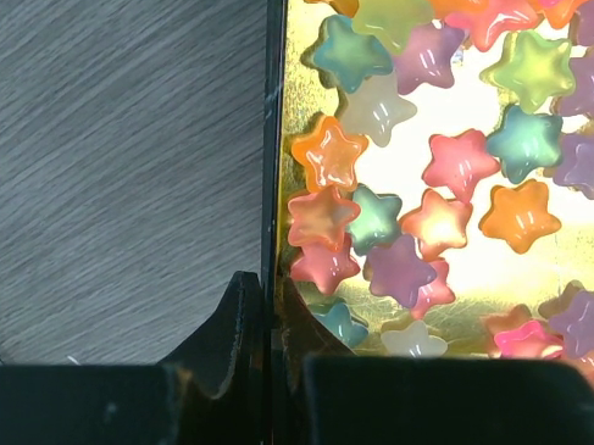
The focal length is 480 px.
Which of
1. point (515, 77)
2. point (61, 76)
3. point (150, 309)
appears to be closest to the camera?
point (515, 77)

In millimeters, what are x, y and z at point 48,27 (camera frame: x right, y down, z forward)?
(-86, -67, 160)

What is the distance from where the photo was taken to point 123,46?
16.0 cm

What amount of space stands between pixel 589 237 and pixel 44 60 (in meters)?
0.194

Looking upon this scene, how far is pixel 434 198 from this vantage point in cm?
15.4

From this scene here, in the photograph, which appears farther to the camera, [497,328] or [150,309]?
[150,309]

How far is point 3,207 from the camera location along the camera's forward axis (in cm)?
18.1

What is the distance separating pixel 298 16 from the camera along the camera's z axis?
0.460ft

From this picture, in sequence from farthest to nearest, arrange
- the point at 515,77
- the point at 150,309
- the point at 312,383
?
the point at 150,309 > the point at 515,77 > the point at 312,383

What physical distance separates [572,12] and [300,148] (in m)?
0.086

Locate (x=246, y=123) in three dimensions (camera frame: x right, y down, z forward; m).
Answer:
(-0.017, -0.034, 0.164)

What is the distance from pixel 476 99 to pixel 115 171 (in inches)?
4.91

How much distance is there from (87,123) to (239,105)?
56 mm

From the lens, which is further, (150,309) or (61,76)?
(150,309)

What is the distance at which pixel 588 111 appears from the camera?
0.481ft

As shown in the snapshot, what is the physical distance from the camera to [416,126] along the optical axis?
147mm

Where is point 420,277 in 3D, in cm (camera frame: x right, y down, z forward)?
(4.1, 1.8, 16.1)

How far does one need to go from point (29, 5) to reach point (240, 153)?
8.8 centimetres

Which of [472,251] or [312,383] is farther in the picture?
[472,251]

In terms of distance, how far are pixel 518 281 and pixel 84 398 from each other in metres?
0.158

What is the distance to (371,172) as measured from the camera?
15.1 cm

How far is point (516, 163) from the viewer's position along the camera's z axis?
151 mm

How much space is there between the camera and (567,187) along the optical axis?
154mm
